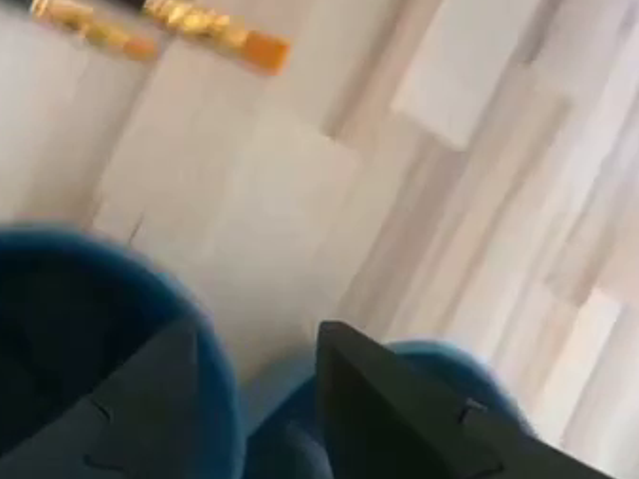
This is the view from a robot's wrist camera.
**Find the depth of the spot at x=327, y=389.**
0.099m

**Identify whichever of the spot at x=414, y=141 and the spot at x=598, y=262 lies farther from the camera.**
the spot at x=598, y=262

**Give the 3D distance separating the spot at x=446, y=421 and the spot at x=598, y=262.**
0.279m

